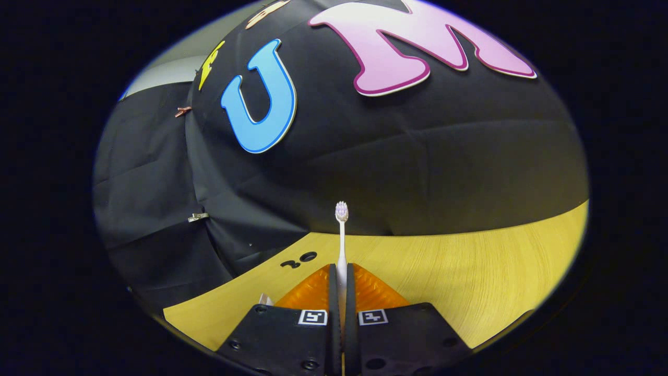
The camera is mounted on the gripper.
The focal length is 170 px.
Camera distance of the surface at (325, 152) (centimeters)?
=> 31.6 cm
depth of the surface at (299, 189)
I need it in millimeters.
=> 421 mm
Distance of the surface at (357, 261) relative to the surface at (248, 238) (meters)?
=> 0.541 m
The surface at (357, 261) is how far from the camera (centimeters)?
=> 31.6 cm
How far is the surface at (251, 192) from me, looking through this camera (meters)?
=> 0.546 m
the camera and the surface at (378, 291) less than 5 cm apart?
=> no
